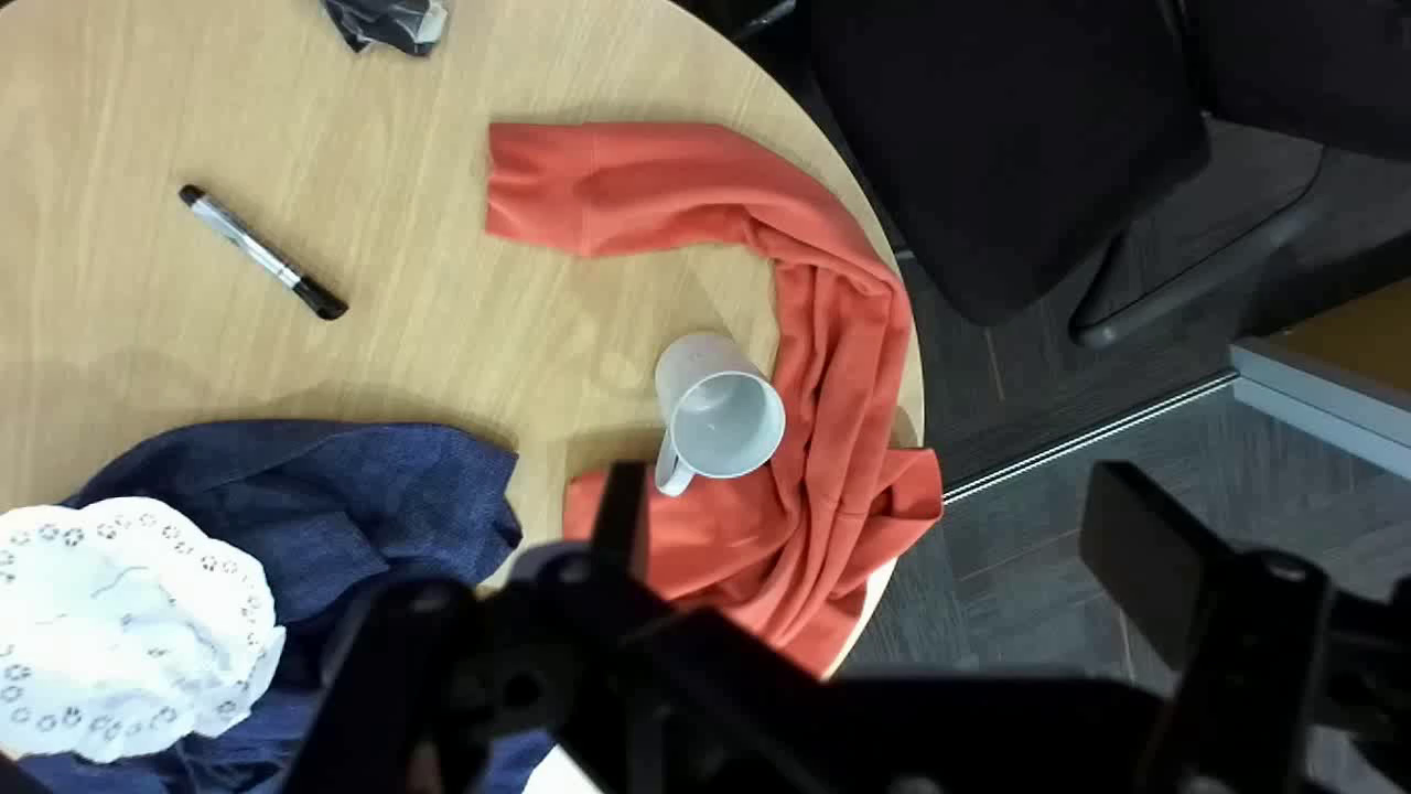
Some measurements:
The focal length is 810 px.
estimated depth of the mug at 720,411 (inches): 27
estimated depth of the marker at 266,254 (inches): 24
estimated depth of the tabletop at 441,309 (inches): 27
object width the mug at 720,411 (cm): 10
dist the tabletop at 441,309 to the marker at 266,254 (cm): 13
